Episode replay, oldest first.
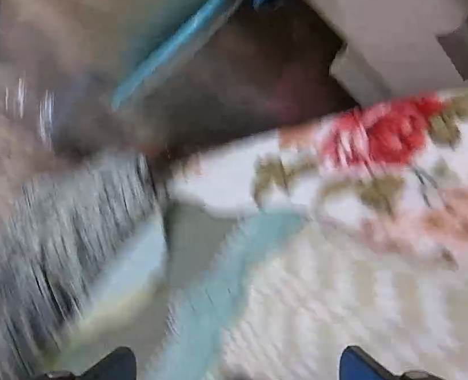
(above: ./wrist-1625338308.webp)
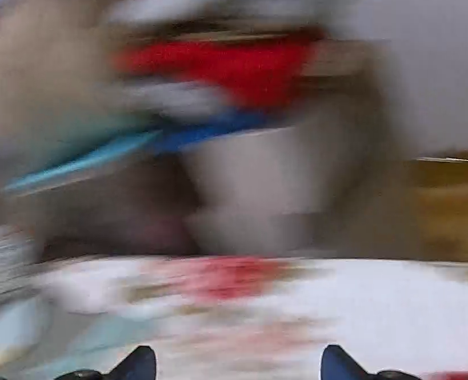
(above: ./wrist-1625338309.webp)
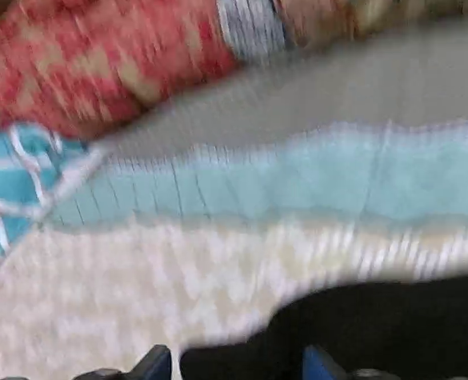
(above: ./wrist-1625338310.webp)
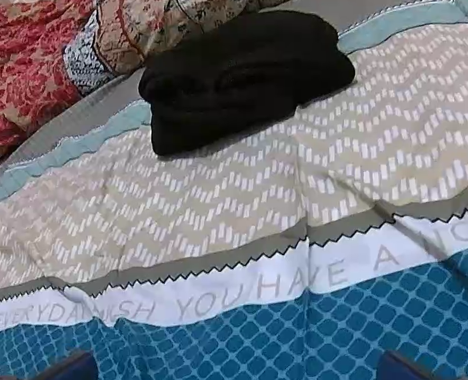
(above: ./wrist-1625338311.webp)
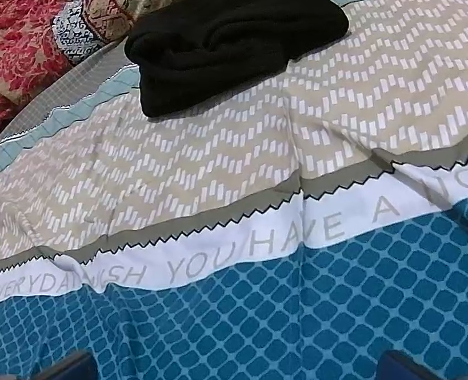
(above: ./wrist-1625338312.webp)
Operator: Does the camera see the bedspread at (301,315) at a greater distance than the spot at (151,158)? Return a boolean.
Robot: false
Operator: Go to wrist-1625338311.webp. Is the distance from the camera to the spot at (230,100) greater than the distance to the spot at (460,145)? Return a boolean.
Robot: true
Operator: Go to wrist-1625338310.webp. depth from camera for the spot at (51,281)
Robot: The camera sees the spot at (51,281) at a depth of 17.4 inches.
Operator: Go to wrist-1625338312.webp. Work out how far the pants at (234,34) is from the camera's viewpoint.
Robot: The pants at (234,34) sit 15.6 inches from the camera.
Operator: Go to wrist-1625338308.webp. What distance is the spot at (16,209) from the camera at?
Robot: The range from the camera to the spot at (16,209) is 32.8 inches.
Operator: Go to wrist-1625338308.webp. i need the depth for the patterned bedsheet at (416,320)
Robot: The patterned bedsheet at (416,320) has a depth from the camera of 7.2 inches.
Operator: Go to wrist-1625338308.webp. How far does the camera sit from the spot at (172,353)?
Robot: Along the camera's viewing axis, the spot at (172,353) is 13.9 inches out.
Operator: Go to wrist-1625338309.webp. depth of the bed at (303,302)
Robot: The camera depth at the bed at (303,302) is 13.4 inches.
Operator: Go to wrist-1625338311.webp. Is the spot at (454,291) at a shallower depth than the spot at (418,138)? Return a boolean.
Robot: true
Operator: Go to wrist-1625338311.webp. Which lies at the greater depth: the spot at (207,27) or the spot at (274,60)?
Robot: For the spot at (207,27) versus the spot at (274,60), the deeper object is the spot at (207,27).
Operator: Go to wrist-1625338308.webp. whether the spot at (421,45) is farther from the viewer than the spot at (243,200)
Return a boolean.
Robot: false
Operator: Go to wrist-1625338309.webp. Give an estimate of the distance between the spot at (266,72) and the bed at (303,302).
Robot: The straight-line distance between the spot at (266,72) and the bed at (303,302) is 8.3 inches.
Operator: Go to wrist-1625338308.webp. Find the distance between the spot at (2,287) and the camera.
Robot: From the lens, the spot at (2,287) is about 26.1 inches away.
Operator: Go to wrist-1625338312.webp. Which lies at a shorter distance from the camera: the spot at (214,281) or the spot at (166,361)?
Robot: The spot at (214,281) and the spot at (166,361) differ in depth, and the closer of them is the spot at (166,361).
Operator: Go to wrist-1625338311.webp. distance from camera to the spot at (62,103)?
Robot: The z-distance from the camera to the spot at (62,103) is 32.2 inches.
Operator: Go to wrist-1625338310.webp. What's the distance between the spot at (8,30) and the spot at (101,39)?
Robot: As the crow flies, the spot at (8,30) to the spot at (101,39) is 15.6 inches.
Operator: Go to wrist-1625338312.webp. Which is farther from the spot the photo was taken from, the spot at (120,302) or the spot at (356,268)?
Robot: Of the spot at (120,302) and the spot at (356,268), the camera is farther from the spot at (120,302).
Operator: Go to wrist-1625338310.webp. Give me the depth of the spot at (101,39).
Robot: Along the camera's viewing axis, the spot at (101,39) is 28.9 inches out.
